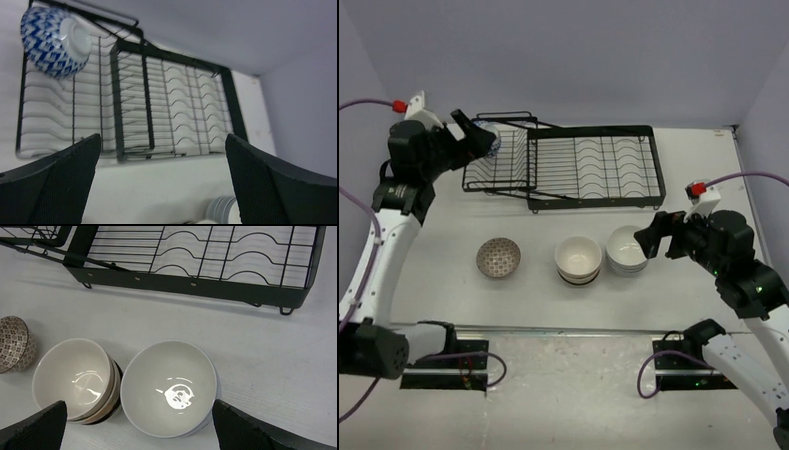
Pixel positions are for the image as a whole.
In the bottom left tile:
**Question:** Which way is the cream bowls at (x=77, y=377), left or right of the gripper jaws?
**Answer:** Left.

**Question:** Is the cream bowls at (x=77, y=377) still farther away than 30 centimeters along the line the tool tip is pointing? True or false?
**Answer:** False.

